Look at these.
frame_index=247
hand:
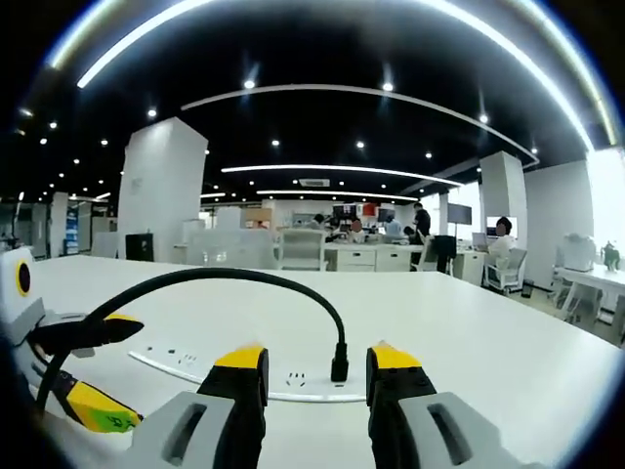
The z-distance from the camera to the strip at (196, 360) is 0.19m.
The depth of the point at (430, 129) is 2.87m.
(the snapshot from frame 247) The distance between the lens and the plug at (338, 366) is 0.17m.
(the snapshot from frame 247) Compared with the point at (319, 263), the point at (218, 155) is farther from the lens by 2.20m.
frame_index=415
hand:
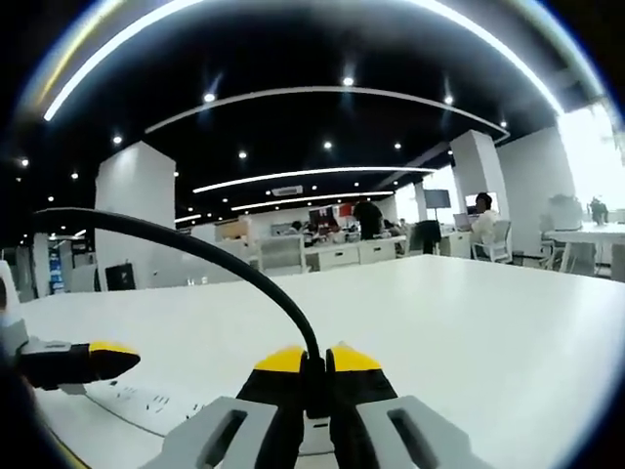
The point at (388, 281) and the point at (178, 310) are 0.47m apart.
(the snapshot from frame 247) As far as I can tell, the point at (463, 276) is 2.08m from the camera.
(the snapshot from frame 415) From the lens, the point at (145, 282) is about 1.88m away.
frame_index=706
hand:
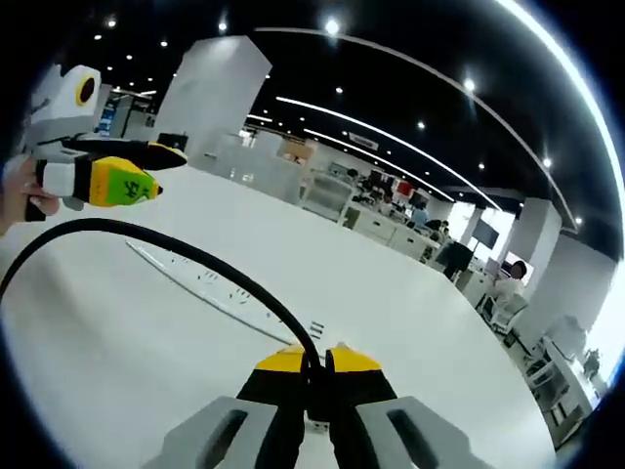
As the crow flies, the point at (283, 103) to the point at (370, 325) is 5.51m.
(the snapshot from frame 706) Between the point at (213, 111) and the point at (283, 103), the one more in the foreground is the point at (213, 111).
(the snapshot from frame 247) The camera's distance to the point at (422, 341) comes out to 0.25m.
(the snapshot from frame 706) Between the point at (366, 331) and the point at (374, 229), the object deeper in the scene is the point at (374, 229).
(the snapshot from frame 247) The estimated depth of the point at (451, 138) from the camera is 2.92m.
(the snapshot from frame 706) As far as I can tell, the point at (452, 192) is 4.54m from the camera.
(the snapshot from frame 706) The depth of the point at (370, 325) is 0.24m.
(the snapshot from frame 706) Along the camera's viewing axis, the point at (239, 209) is 0.46m out.
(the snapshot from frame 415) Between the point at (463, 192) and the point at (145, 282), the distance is 5.45m.
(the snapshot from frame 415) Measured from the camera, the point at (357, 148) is 4.13m away.
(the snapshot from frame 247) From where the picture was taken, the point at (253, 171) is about 4.66m away.
